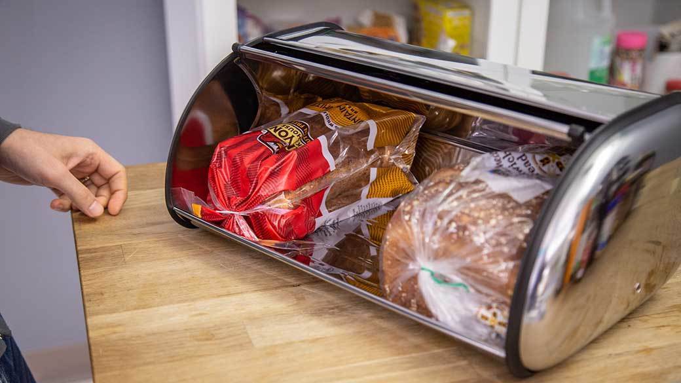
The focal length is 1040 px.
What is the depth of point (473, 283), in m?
0.870
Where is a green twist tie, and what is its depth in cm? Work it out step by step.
Position in the image: (445, 282)
Endpoints: (421, 269), (469, 290)
Apparent size = √((469 - 421)² + (290 - 269)²) = 52 px
True size ≈ 4.5 cm
Depth = focal length × true size / apparent size = 1040 × 4.5 / 52 = 90.0 cm
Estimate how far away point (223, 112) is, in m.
1.137
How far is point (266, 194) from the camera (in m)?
1.040
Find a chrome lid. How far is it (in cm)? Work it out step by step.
Position in the image: (471, 74)
Endpoints: (263, 38), (656, 96)
Apparent size = √((656 - 263)² + (96 - 38)²) = 397 px
True size ≈ 36.4 cm
Depth = focal length × true size / apparent size = 1040 × 36.4 / 397 = 95.4 cm
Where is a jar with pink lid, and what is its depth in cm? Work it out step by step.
Position in the image: (628, 59)
Endpoints: (625, 86), (633, 31)
Apparent size = √((633 - 625)² + (86 - 31)²) = 56 px
True size ≈ 9.9 cm
Depth = focal length × true size / apparent size = 1040 × 9.9 / 56 = 183.9 cm
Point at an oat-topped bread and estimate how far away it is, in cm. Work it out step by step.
Position in the image: (466, 238)
Endpoints: (412, 310), (532, 152)
Apparent size = √((532 - 412)² + (310 - 152)²) = 198 px
True size ≈ 17.0 cm
Depth = focal length × true size / apparent size = 1040 × 17.0 / 198 = 89.3 cm
